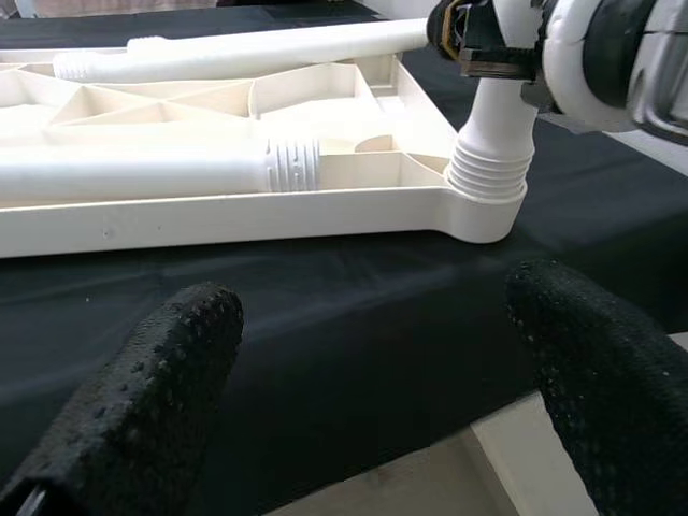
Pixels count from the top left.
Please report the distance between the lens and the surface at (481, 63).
Roughly 167 millimetres.
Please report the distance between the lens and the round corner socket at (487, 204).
Roughly 250 millimetres.
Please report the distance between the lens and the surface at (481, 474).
Roughly 826 millimetres.
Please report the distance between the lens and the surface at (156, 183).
Roughly 246 millimetres.
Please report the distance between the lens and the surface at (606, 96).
Roughly 152 millimetres.
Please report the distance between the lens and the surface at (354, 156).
Roughly 284 millimetres.
